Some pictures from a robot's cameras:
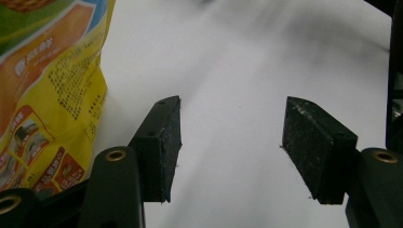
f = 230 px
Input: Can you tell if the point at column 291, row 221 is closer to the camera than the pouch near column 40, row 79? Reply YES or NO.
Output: NO
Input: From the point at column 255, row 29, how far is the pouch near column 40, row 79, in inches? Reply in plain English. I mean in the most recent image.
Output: It comes to 10.6 inches.
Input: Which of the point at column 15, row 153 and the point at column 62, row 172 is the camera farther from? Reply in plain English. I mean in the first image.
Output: The point at column 62, row 172 sits farther back.
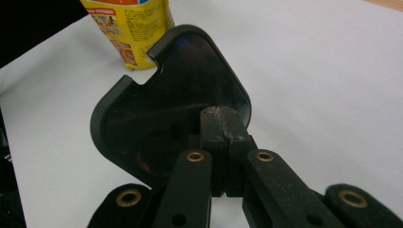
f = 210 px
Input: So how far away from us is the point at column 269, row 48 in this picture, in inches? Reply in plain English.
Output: 10.9 inches from the camera.
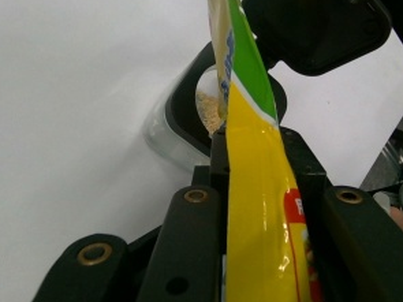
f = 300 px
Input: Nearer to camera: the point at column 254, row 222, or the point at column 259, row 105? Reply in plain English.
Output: The point at column 254, row 222 is in front.
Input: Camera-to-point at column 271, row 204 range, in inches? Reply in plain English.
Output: Estimated at 2.9 inches.
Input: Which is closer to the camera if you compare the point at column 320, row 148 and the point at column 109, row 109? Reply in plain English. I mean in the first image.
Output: It's the point at column 320, row 148.
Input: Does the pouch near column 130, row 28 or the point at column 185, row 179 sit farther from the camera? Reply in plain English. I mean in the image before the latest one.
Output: It would be the pouch near column 130, row 28.
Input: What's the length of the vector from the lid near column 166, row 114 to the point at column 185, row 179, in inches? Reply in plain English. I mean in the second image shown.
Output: Approximately 1.8 inches.
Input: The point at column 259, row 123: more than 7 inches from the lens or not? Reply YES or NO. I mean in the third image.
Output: NO
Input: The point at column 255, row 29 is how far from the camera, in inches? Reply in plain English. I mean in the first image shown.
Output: About 12.1 inches from the camera.
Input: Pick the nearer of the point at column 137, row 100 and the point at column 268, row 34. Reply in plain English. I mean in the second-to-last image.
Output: Looks like the point at column 137, row 100.
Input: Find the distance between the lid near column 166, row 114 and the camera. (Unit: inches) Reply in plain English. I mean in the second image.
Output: About 3.9 inches.
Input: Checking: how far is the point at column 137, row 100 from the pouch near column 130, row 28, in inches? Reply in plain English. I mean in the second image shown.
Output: Roughly 7.4 inches.
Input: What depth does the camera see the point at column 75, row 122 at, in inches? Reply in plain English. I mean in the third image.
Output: Depth: 9.1 inches.
